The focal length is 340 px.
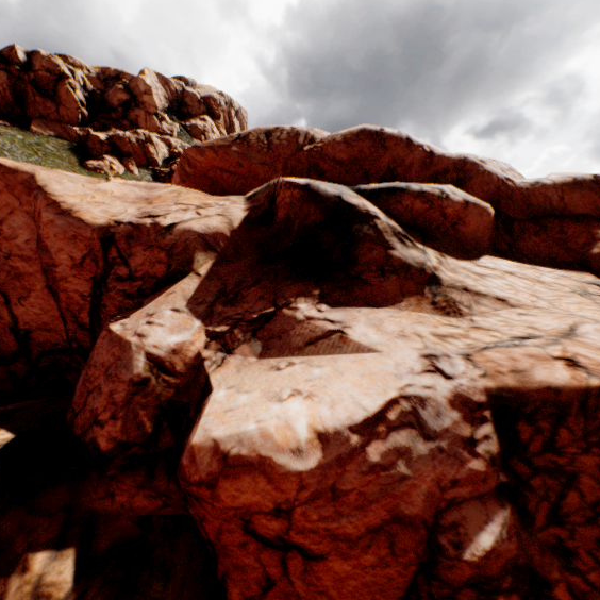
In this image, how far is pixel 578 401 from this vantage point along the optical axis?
7.46m

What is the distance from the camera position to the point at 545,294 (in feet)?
43.5

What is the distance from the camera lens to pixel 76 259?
1471 cm

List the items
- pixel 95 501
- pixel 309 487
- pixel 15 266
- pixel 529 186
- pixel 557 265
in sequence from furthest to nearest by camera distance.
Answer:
pixel 529 186
pixel 557 265
pixel 15 266
pixel 95 501
pixel 309 487

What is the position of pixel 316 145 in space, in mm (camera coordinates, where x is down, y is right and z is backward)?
(-9761, 1015, -21897)

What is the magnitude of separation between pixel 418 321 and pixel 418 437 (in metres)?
5.04

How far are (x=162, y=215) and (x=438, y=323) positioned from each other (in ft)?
41.7

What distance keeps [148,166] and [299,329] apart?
198 ft

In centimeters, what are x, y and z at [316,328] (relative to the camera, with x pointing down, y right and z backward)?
(95, 54, -1133)

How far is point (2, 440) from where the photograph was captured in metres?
9.80

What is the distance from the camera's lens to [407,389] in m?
8.15

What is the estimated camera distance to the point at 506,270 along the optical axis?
14970 millimetres

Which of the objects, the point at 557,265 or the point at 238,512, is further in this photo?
the point at 557,265

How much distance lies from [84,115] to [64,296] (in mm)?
59616

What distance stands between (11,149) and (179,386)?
55052 mm

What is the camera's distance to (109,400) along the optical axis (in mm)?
9795

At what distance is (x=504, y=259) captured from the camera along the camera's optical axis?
1717cm

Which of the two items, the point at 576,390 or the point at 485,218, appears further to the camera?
the point at 485,218

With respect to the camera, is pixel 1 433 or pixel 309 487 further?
pixel 1 433

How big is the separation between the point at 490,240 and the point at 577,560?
1485 centimetres

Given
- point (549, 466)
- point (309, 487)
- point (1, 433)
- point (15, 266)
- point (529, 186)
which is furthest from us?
point (529, 186)

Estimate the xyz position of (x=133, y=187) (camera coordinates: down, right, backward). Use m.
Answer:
(-6.23, -9.29, -18.90)

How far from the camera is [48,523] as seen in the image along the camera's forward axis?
8.33 meters
